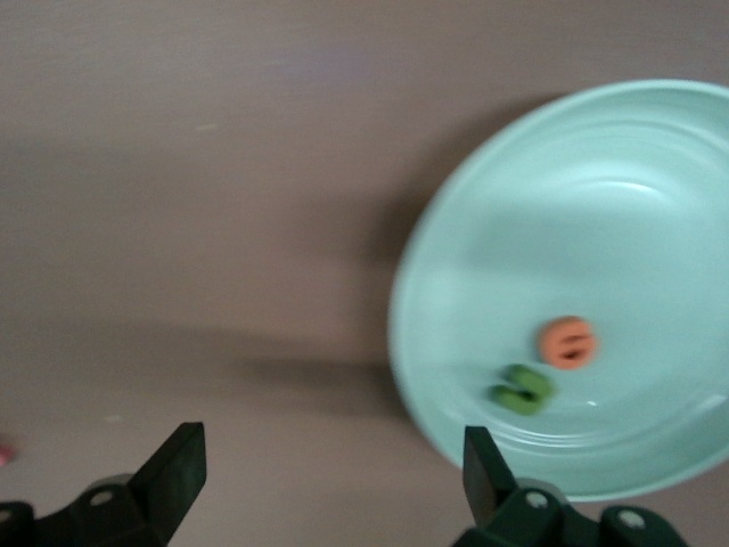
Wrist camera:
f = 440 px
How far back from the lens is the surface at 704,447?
0.221 m
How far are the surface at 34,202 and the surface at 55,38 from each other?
0.070 m
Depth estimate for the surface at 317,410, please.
0.232 m
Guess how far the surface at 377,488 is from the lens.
0.249 m
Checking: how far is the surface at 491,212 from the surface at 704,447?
0.166 m
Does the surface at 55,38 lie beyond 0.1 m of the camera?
Yes
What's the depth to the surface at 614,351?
0.221 m
